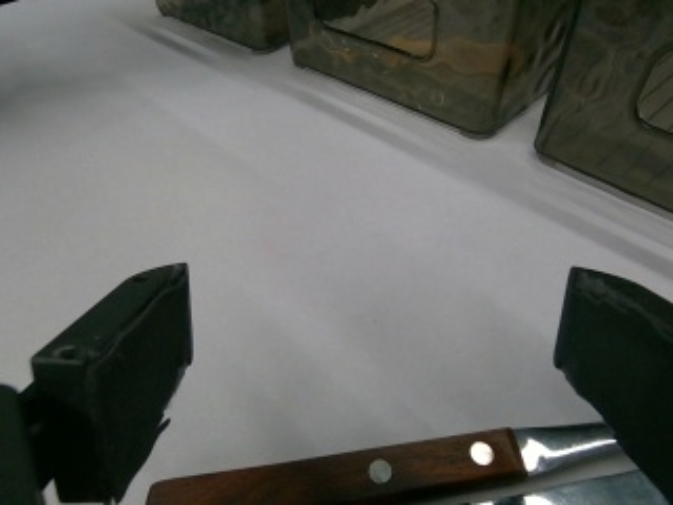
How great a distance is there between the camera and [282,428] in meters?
0.138

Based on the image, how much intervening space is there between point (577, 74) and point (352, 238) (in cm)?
10.9

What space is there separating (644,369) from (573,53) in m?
0.146

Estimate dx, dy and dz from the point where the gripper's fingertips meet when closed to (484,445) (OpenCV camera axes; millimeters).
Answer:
(33, 43, 10)

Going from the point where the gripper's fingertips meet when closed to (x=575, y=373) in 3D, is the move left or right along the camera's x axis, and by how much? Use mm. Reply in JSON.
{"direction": "right", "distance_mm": 42}

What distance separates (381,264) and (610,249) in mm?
86

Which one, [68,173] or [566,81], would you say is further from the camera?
[68,173]

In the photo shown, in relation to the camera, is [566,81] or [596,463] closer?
[596,463]

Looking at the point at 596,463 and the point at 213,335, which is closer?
the point at 596,463

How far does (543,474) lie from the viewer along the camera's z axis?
121 millimetres

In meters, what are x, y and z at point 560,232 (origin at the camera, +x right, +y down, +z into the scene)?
(0.089, -0.008, 0.182)

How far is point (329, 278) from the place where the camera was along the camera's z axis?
0.577ft

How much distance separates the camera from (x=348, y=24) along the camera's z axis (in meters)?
0.246

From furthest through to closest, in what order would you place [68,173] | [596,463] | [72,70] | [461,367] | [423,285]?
[72,70] → [68,173] → [423,285] → [461,367] → [596,463]

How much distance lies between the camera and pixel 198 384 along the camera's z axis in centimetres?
15.0

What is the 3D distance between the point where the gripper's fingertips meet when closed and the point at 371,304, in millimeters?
55

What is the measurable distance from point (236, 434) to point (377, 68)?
19.7cm

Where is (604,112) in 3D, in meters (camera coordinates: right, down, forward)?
(0.105, -0.055, 0.180)

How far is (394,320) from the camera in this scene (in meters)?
0.161

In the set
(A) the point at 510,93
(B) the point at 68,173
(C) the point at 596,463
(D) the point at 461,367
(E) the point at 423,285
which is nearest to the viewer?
(C) the point at 596,463

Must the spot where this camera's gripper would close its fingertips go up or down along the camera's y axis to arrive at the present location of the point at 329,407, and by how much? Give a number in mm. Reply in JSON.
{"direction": "down", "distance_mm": 39}

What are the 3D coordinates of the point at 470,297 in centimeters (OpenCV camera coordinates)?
(4.8, 1.6, 16.4)

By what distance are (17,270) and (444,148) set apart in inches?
7.95

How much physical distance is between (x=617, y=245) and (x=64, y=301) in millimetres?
217

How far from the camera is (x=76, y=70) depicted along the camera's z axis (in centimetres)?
32.7

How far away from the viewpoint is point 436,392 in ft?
0.465

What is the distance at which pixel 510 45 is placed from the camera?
197 mm
